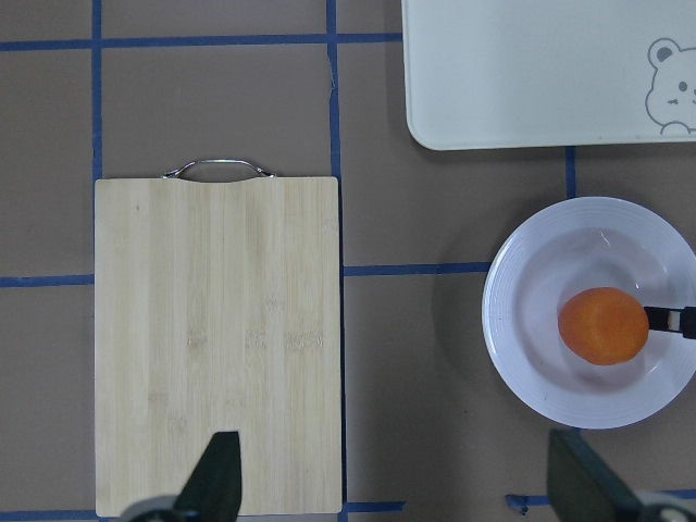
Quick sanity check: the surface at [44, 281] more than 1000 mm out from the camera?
nope
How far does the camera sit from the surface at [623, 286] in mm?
515 mm
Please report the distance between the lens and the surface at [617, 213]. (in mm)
491 mm
